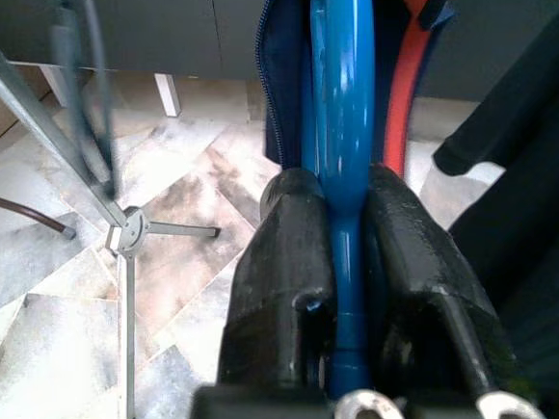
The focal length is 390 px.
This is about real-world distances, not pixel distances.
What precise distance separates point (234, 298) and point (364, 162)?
0.034 metres

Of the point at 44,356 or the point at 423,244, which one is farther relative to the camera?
the point at 44,356

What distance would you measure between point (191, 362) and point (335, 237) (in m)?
0.796

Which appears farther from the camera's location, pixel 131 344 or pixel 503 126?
pixel 131 344

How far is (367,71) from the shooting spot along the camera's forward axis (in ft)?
0.228

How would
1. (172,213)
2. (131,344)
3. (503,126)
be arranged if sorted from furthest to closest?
(172,213) > (131,344) > (503,126)

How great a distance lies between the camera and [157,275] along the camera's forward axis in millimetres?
927

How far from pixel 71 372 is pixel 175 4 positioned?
2.699 feet

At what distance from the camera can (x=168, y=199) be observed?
110.2cm

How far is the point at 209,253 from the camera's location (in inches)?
37.91

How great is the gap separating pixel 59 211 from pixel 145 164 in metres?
0.280

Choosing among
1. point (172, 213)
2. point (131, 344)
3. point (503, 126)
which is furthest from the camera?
point (172, 213)

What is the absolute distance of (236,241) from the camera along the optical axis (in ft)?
3.238

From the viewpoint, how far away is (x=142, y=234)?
2.267ft

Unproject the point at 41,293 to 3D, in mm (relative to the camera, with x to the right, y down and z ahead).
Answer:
(-559, 197, 906)

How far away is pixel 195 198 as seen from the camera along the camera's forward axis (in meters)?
1.096

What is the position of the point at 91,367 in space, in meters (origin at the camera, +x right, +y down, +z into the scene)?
(-0.383, 0.321, 0.788)

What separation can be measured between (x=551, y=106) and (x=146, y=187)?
1027 mm

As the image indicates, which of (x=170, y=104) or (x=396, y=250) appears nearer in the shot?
(x=396, y=250)

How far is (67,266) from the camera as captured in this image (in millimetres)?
954

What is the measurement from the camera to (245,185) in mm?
1127

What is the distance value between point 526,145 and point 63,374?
34.75 inches

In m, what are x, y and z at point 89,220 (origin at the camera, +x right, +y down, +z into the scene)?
(-0.523, 0.029, 1.056)
